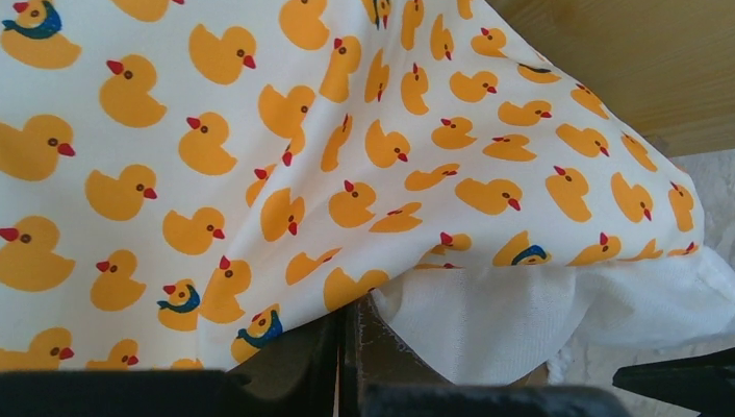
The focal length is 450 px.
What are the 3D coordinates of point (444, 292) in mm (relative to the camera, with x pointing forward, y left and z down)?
(139, -24, 26)

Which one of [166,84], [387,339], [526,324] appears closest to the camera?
[387,339]

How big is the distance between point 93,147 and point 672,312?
0.185 meters

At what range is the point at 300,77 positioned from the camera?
129mm

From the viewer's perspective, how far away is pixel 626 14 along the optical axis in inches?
7.09

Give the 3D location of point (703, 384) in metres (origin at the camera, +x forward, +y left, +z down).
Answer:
(0.197, -0.151, 0.079)

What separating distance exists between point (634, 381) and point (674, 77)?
0.142 metres

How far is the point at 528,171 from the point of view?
0.416 ft

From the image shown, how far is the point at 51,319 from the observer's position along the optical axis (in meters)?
0.111

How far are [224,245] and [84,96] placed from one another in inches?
2.03

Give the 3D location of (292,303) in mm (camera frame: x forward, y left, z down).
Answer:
(111, 19, 24)

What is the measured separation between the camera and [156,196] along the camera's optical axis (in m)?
0.123

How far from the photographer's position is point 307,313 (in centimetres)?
11.0

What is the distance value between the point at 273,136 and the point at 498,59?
90 millimetres

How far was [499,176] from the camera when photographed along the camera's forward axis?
12.6 cm

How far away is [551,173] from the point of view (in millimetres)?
126

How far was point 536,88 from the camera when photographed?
0.510 ft

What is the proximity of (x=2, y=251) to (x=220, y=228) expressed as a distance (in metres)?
0.050

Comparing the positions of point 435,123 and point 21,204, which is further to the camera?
point 435,123

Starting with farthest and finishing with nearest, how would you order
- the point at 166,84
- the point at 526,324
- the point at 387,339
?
1. the point at 526,324
2. the point at 166,84
3. the point at 387,339

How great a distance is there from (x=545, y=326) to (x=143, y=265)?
12.4 cm

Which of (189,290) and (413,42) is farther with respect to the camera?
(413,42)
